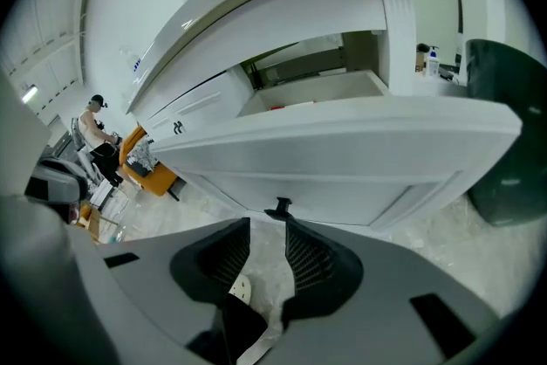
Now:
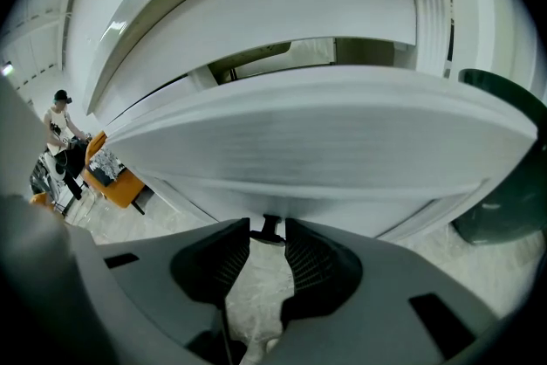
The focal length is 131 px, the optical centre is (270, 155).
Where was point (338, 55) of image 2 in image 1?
[345, 40]
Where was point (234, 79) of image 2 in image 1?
[254, 71]
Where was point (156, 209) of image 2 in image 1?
[190, 194]
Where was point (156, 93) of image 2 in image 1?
[196, 89]
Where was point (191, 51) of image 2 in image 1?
[228, 53]
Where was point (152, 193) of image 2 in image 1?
[184, 182]
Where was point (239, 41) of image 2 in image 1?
[262, 45]
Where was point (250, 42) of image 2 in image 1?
[270, 45]
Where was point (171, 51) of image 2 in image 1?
[212, 55]
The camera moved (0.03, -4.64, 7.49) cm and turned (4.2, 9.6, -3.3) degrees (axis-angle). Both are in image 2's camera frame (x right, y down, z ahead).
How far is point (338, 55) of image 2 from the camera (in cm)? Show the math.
In image 1: (345, 40)
Lens distortion: too large to triangulate
Depth ≈ 36.1 cm
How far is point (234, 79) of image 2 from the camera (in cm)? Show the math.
In image 1: (254, 71)
Lens distortion: too large to triangulate
Depth ≈ 52.7 cm
